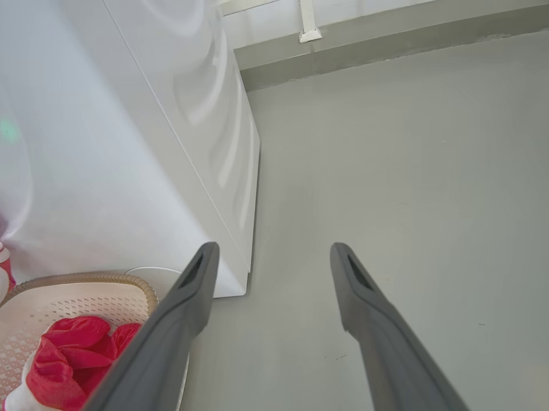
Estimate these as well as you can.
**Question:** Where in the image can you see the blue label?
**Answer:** Not visible.

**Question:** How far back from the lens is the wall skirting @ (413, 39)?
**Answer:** 89.6 cm.

